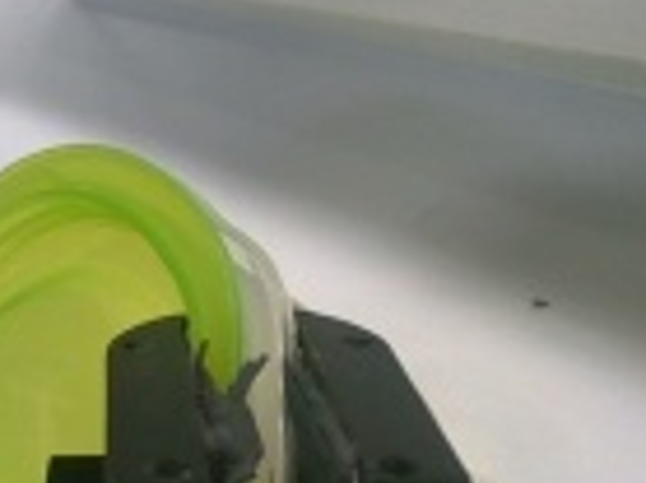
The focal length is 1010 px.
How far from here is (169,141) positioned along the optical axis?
10.95 inches

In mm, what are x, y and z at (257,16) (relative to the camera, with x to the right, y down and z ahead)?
(-18, -57, 264)

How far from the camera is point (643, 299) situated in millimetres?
182

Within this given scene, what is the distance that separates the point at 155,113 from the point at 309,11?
0.063m

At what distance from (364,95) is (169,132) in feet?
0.207

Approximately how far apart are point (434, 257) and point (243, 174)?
0.211 feet

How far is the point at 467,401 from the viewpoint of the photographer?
190 mm

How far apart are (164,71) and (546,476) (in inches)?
6.74

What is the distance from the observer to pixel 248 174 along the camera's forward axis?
254mm

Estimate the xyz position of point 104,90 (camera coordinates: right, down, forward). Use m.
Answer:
(-0.068, -0.046, 0.310)

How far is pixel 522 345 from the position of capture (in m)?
0.189

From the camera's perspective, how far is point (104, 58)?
1.046ft

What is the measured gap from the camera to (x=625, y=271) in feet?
0.610

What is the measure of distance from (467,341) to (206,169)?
0.096 m

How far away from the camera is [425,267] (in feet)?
0.690

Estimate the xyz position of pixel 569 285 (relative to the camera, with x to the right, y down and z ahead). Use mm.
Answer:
(43, 8, 191)

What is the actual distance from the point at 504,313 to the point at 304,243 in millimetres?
54

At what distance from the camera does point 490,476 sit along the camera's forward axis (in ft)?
0.593
